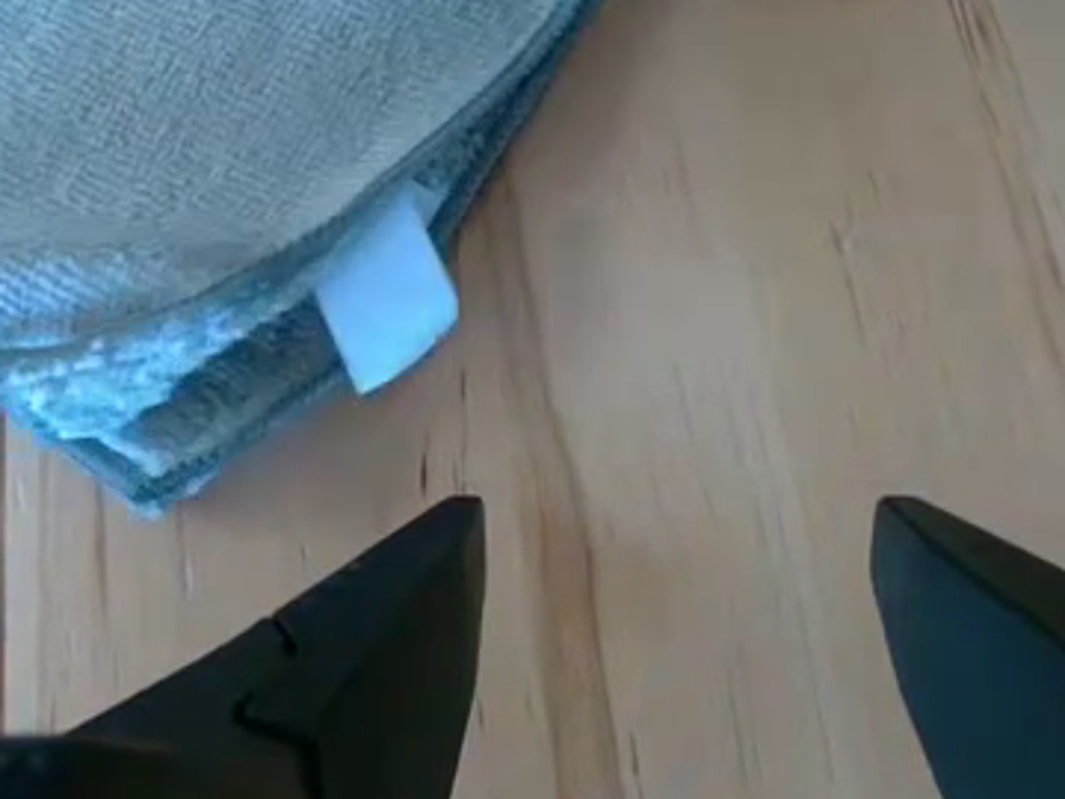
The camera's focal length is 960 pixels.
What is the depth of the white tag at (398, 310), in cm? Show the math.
Actual size ≈ 2.2 cm
Edges: (364, 229), (419, 360)
Size in pixels = √((419 - 364)² + (360 - 229)²) = 142 px
Depth = focal length × actual size / size in pixels = 960 × 2.2 / 142 = 14.9 cm
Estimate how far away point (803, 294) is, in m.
0.157
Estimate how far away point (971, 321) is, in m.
0.153
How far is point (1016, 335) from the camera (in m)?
0.151
